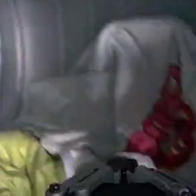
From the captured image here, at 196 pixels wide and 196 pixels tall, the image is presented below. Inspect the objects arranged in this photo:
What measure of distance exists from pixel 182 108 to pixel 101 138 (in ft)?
0.39

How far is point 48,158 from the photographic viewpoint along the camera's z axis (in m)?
0.31

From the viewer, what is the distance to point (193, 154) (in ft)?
0.79

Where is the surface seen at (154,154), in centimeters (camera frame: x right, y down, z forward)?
(6.6, 6.6, 25.6)

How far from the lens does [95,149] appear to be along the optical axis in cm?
30.8

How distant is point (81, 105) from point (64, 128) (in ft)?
0.15

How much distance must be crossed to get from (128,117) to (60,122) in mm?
116

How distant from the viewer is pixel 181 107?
24.2 centimetres

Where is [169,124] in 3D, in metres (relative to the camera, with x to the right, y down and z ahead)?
(0.082, 0.030, 0.250)

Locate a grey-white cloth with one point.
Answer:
(141, 70)

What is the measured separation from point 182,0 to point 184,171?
20.3 cm

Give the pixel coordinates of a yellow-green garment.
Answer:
(9, 173)

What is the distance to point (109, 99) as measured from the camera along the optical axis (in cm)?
30.1

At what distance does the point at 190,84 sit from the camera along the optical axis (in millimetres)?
235

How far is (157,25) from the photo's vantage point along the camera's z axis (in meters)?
0.26

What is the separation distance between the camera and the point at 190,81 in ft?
0.77
